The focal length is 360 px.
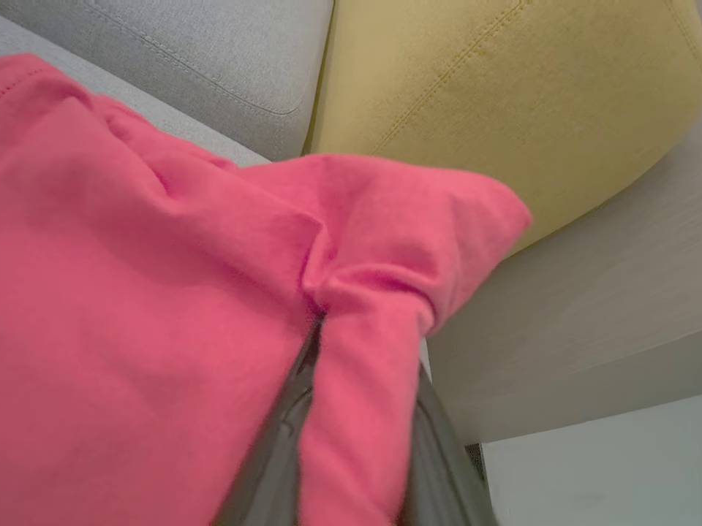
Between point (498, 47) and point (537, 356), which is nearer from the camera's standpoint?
point (498, 47)

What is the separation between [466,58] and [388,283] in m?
0.349

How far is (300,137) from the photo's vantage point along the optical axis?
48.0 cm

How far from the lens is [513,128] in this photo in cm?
37.6

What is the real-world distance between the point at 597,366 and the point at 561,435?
162mm

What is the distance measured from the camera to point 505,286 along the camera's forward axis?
21.96 inches

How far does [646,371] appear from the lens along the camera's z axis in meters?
0.403

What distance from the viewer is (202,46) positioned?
0.386m

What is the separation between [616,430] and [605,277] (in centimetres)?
20.9

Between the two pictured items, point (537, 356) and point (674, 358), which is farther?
point (537, 356)

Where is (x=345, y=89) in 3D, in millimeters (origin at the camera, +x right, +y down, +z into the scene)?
(-8, -239, 516)

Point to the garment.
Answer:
[103,293]

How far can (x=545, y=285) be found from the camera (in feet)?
1.672

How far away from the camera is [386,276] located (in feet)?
0.284

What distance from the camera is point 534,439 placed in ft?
1.751

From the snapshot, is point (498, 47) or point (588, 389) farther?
point (588, 389)

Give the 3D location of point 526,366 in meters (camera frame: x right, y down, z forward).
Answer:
(0.242, 0.142, 0.483)

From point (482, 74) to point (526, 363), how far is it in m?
0.362
